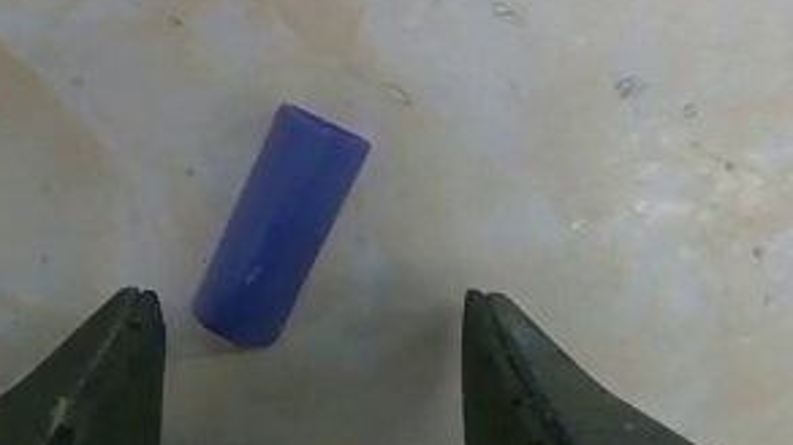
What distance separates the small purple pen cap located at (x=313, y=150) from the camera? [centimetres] 15.2 centimetres.
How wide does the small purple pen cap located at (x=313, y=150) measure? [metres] 0.012 metres.
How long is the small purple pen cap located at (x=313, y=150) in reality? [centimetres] 3.2 centimetres.
